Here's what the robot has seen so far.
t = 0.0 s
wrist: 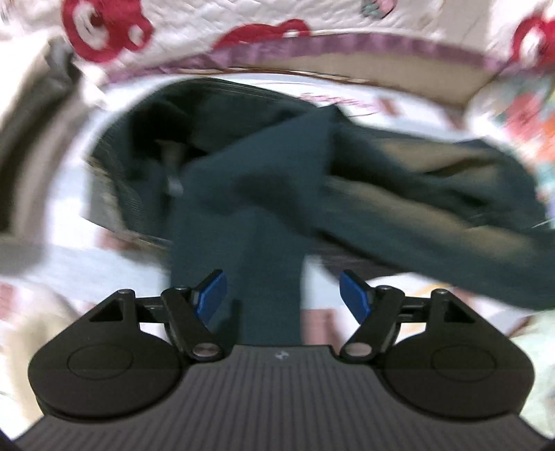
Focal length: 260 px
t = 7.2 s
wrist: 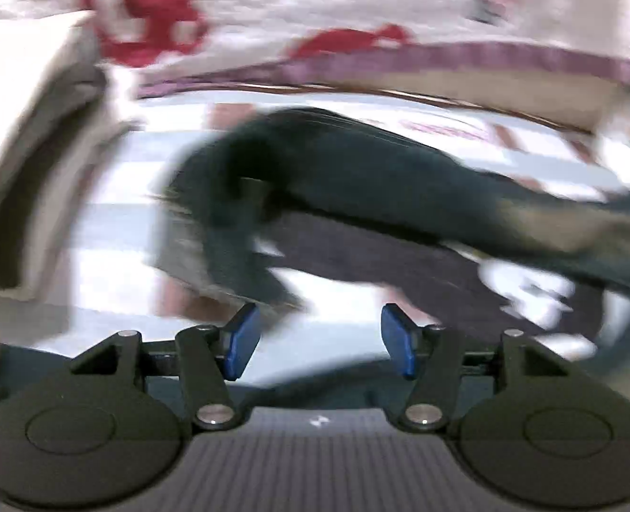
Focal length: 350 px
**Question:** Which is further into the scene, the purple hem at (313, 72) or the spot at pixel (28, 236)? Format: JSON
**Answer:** {"answer": "purple hem at (313, 72)"}

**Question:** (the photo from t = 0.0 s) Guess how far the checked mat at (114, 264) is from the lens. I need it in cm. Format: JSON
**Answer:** {"answer_cm": 24.8}

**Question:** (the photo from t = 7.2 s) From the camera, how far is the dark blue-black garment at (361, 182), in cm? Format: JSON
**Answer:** {"answer_cm": 32.3}

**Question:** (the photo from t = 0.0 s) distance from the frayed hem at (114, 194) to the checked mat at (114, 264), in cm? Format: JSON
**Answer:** {"answer_cm": 9.3}

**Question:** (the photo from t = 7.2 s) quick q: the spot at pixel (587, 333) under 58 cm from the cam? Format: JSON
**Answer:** {"answer": true}

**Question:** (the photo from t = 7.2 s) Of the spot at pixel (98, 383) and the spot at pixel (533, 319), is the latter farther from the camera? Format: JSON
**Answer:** {"answer": true}

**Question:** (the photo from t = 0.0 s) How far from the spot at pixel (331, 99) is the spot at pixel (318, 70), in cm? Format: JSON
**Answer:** {"answer_cm": 7.4}

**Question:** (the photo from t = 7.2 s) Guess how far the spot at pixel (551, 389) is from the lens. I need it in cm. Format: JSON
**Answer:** {"answer_cm": 6.2}

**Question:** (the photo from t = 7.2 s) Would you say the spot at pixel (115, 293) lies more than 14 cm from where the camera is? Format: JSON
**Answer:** {"answer": true}

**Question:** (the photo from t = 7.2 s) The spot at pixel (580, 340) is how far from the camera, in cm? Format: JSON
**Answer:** {"answer_cm": 30.7}

